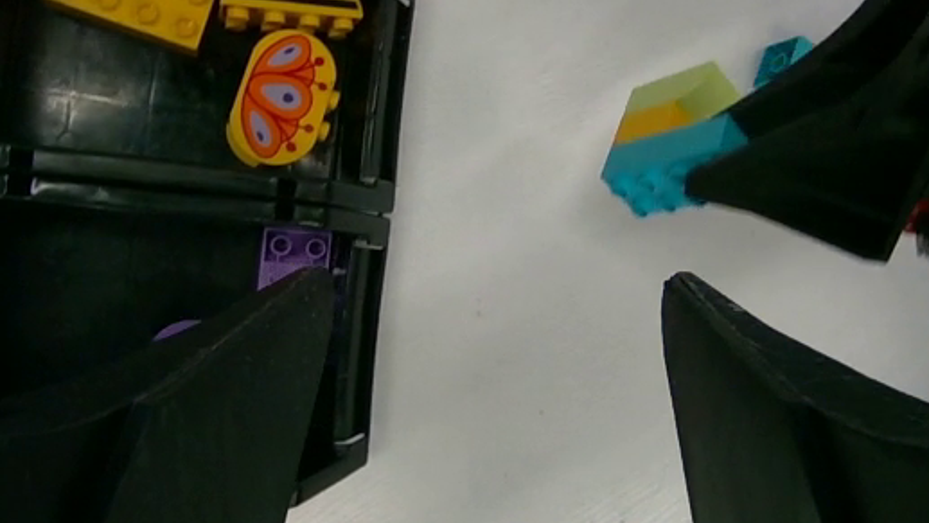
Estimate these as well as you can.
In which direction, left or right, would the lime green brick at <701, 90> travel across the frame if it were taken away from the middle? right
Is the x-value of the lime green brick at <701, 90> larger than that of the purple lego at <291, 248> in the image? yes
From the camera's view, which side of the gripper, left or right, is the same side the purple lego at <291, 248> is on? left
